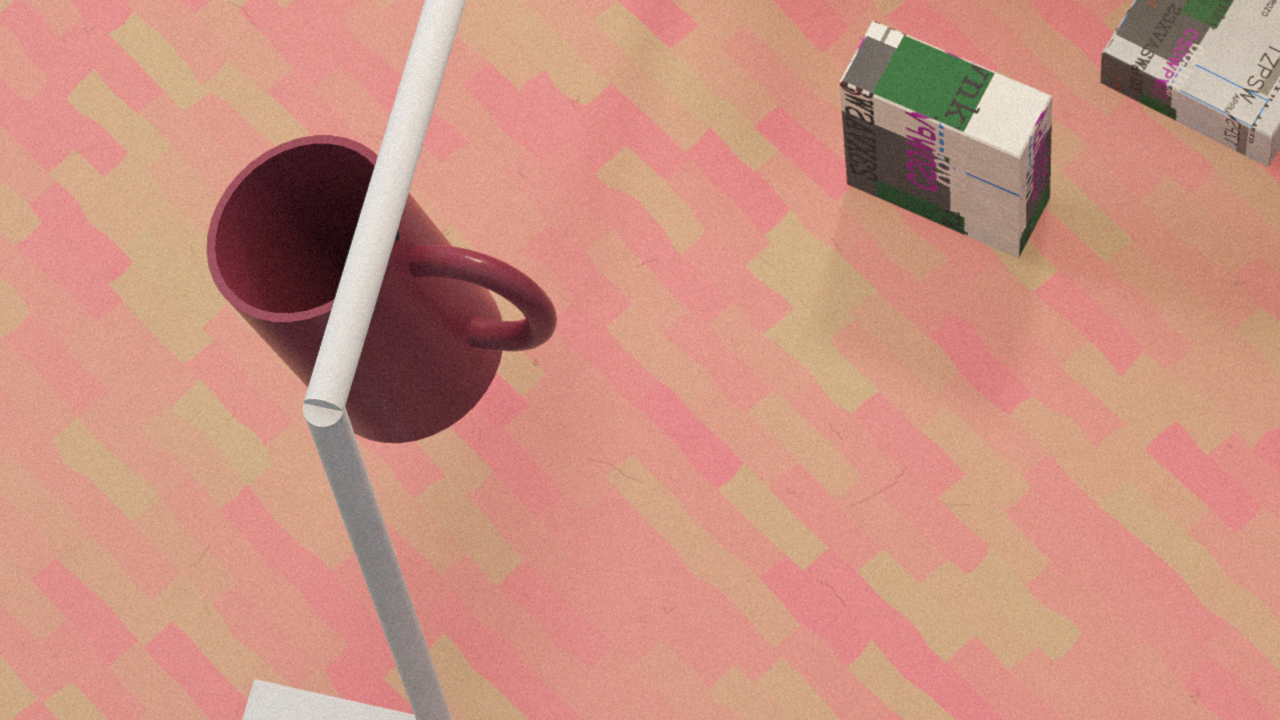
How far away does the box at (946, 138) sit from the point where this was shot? about 5.7 feet
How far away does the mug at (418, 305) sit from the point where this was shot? about 4.8 feet
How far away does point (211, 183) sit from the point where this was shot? about 6.0 feet
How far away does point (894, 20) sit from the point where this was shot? about 6.0 feet
